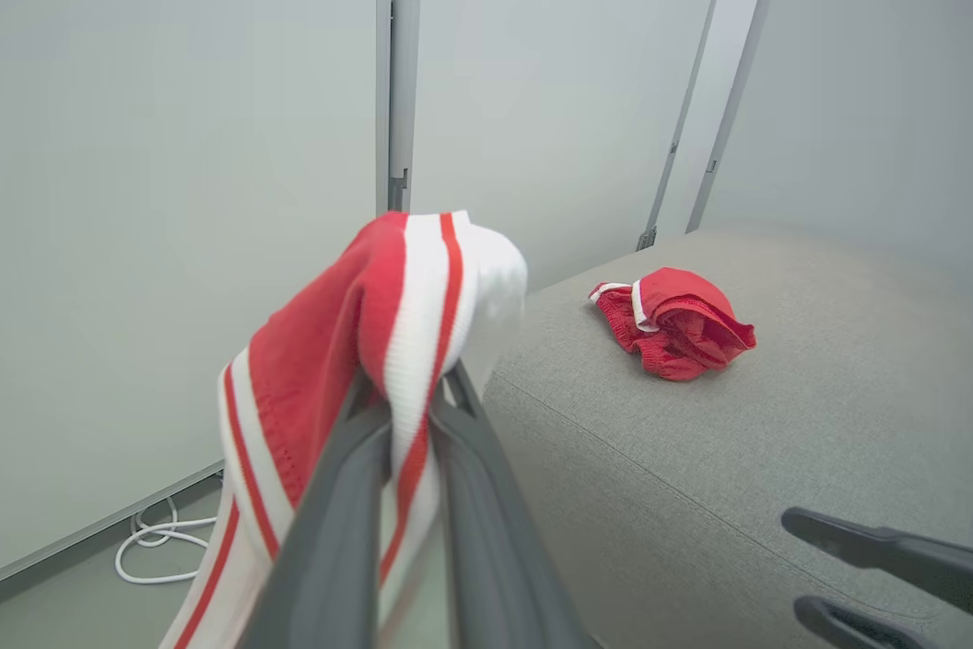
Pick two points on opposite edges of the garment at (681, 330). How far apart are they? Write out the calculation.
Physical span ≈ 13.8 cm
Endpoints: (636, 281), (718, 370)
Apparent span = √((718 − 636)² + (370 − 281)²) = 121 px
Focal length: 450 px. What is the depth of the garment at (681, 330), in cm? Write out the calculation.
Depth = focal length × physical span / apparent span = 450 × 13.8 / 121 = 51.3 cm
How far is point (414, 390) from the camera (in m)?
0.08
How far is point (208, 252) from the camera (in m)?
0.59
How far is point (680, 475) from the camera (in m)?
0.40
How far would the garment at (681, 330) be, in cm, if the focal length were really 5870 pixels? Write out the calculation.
Depth = focal length × physical span / apparent span = 5870 × 13.8 / 121 = 669.5 cm
